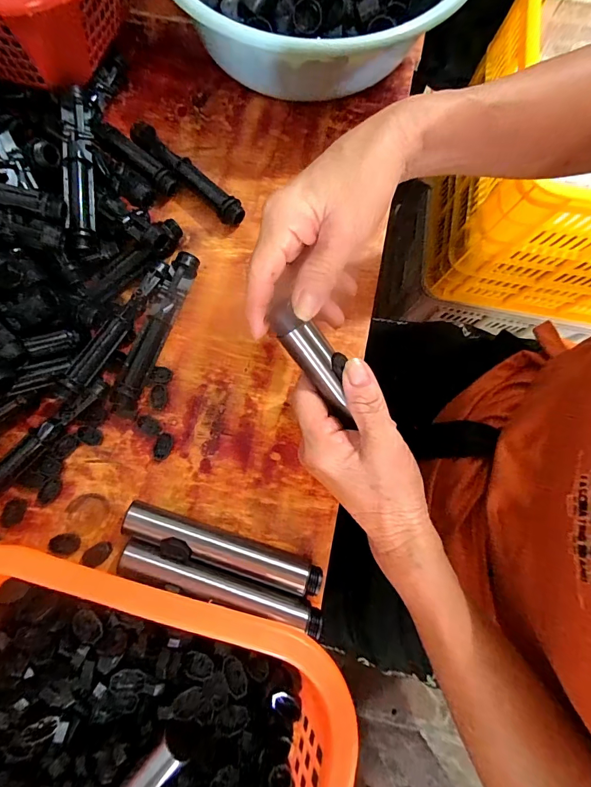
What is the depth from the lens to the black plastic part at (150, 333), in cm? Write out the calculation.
Edge pixels: (190, 253), (117, 412)
Physical span parallel to the image plane ≈ 15.2 cm
Span in the image = sqrt((190 - 117)^2 + (412 - 253)^2) = 175 px
Focal length ≈ 390 px
Depth = focal length * physical span / span in the image = 390 * 15.2 / 175 = 33.9 cm
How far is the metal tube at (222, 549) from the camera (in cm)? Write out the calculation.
Edge pixels: (125, 515), (321, 583)
Physical span parallel to the image plane ≈ 15.8 cm
Span in the image = sqrt((321 - 125)^2 + (583 - 515)^2) = 207 px
Depth = focal length * physical span / span in the image = 390 * 15.8 / 207 = 29.8 cm
